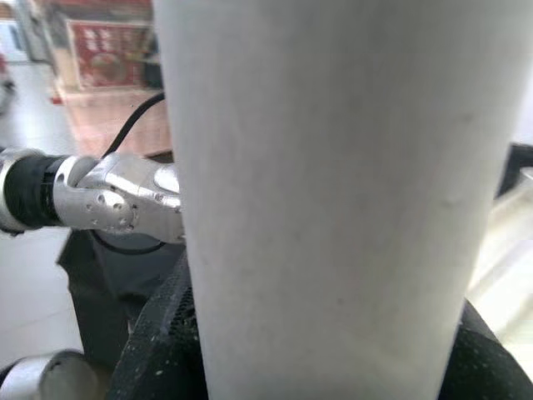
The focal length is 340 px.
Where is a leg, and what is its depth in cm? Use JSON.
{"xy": [333, 192], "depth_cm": 4.5}
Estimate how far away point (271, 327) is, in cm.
5.5
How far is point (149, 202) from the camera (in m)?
0.248
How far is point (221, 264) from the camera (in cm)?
5.5
